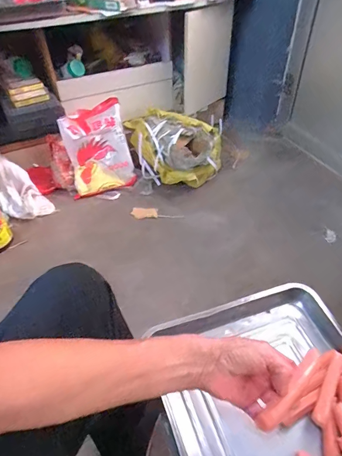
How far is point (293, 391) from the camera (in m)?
0.381
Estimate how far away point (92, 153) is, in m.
1.234
